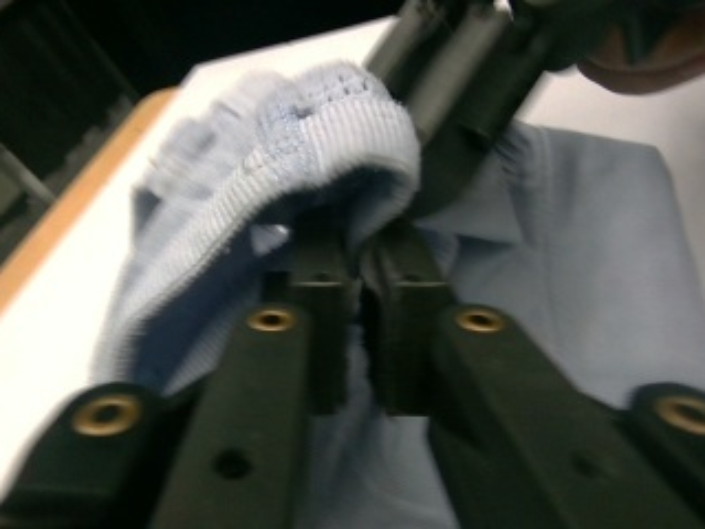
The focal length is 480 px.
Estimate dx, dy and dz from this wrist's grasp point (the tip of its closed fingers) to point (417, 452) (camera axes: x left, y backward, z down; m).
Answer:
(-0.023, -0.068, 0.068)

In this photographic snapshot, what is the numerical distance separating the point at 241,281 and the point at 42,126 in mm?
2383

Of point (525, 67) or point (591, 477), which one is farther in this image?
point (525, 67)

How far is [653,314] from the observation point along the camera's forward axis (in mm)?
188

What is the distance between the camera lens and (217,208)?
3.97 inches

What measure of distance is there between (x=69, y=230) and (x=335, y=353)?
15.76 inches

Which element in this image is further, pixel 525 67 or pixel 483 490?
pixel 525 67

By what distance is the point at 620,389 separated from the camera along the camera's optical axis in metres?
0.176

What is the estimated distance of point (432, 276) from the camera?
8.3 centimetres

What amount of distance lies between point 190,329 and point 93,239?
315 millimetres

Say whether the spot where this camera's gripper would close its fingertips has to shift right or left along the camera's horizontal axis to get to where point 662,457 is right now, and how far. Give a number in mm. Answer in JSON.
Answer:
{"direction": "right", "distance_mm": 34}

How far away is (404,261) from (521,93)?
0.043 m

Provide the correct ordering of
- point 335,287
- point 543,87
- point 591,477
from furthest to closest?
point 543,87, point 335,287, point 591,477

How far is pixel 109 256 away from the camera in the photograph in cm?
35.0

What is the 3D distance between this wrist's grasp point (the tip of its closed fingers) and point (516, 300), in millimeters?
118

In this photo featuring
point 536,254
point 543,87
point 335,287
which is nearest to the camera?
point 335,287

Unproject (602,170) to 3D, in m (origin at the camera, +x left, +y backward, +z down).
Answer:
(-0.114, -0.228, -0.043)

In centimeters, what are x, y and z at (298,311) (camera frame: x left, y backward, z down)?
(0.9, -7.8, 0.8)

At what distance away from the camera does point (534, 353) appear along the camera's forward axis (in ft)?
0.224

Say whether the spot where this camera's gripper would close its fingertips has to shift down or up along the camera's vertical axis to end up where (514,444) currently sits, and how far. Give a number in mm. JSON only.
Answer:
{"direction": "down", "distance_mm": 17}

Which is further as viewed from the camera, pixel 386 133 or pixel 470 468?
pixel 386 133

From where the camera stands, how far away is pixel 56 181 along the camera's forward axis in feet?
6.609

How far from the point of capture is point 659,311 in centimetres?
18.8

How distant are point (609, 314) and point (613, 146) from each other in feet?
0.288

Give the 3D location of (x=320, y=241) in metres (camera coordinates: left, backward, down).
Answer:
(0.007, -0.098, -0.005)

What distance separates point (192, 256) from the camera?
0.102 metres
